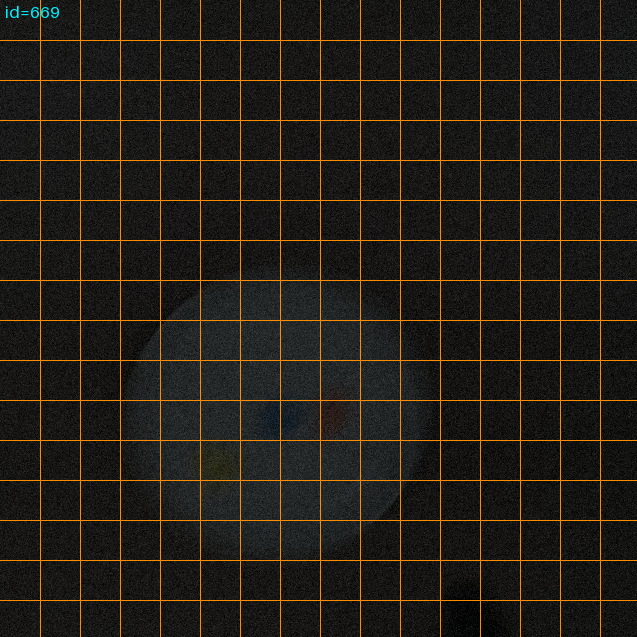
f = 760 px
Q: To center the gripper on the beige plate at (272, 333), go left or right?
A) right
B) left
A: A
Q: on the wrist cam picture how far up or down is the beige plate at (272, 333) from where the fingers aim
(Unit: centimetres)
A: up 1.3 cm
